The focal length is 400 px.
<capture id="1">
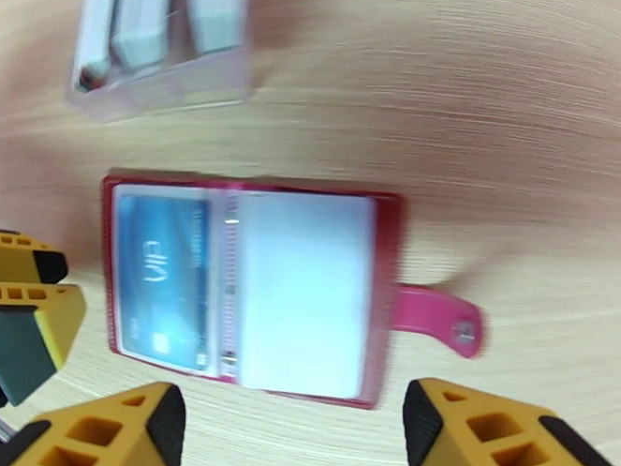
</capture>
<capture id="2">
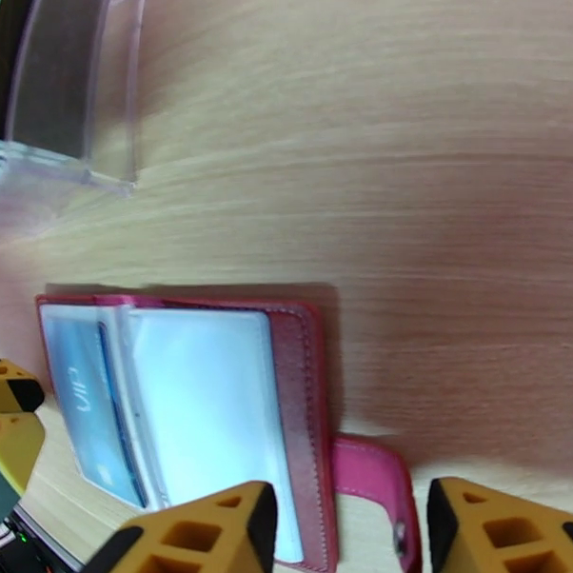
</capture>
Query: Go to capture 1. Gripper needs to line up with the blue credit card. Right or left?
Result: left
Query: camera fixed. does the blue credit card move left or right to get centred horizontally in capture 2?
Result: right
